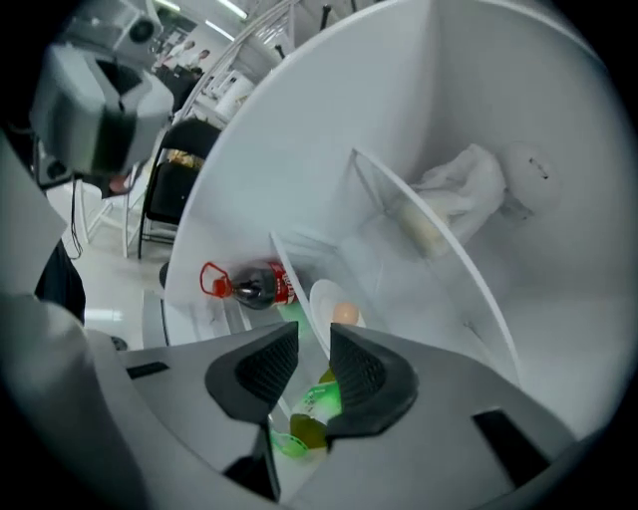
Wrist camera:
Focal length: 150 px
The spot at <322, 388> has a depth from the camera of 9.6 inches.
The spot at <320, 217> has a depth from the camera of 12.6 inches.
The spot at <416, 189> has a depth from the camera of 11.7 inches.
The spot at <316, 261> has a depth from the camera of 19.6 inches.
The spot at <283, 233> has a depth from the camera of 11.9 inches.
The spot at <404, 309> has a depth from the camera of 15.2 inches.
